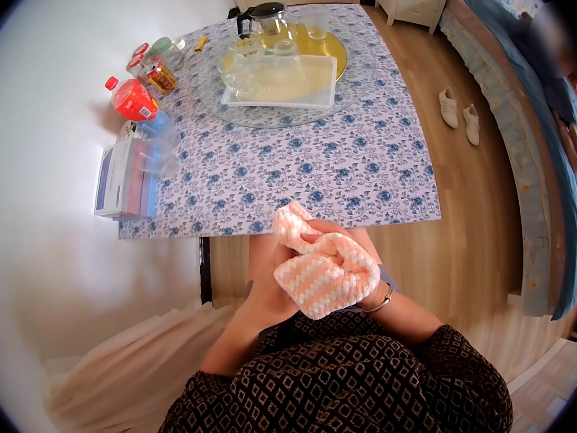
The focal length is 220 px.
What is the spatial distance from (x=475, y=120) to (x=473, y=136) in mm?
151

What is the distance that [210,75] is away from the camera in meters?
0.513

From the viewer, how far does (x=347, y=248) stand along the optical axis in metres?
0.206

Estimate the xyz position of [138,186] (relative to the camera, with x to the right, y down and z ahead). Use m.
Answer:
(-0.370, -0.074, 0.451)

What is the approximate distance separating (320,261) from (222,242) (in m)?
0.914

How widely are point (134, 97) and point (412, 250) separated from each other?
118.7cm

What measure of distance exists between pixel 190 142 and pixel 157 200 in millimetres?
164

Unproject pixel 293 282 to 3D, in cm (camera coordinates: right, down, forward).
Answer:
(0.5, 6.9, 22.5)

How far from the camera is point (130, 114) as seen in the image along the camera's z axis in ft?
1.232

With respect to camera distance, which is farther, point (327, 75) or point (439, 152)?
point (439, 152)

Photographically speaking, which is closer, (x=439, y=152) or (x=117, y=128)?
(x=117, y=128)

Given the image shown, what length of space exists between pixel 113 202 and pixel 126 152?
12.5 centimetres

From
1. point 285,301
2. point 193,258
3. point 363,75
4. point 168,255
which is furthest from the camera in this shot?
point 193,258

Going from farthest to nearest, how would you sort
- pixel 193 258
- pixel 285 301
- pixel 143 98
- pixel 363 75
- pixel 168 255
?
pixel 193 258, pixel 168 255, pixel 363 75, pixel 143 98, pixel 285 301

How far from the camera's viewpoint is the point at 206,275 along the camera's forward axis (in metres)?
1.012

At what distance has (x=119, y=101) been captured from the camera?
1.240ft

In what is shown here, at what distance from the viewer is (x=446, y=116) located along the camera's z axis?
3.186 ft

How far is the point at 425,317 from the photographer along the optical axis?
0.256m

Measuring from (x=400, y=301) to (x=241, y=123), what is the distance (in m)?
0.470

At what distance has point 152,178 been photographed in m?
0.467

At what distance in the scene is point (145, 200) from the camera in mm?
466

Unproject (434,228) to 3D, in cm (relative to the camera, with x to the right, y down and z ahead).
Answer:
(72.4, 6.0, 92.7)

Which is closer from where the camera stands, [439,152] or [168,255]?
[168,255]
